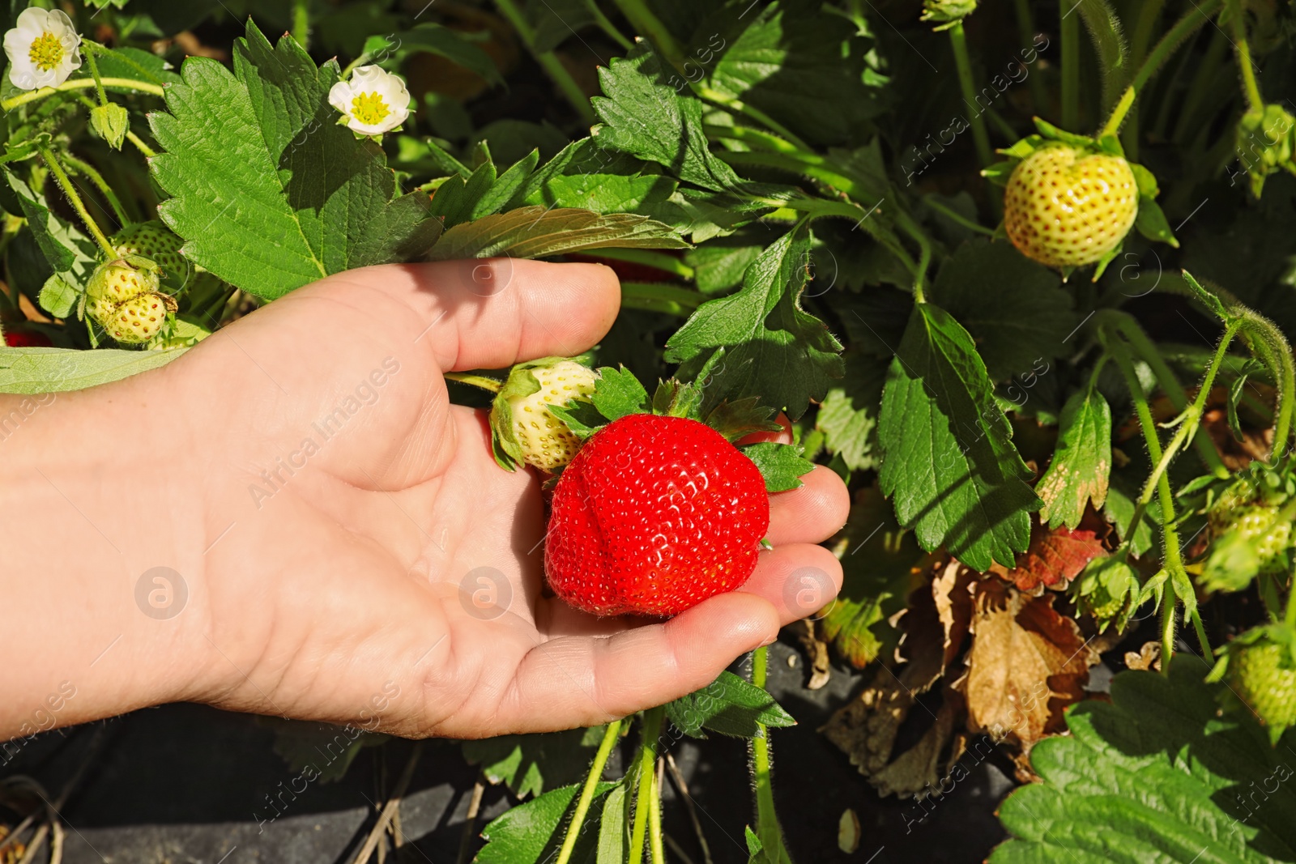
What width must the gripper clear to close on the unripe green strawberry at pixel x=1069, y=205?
25 millimeters
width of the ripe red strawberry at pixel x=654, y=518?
40 millimeters
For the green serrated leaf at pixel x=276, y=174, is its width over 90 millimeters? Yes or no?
No
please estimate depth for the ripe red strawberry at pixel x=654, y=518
267 millimeters
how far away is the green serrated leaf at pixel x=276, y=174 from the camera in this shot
295 millimeters
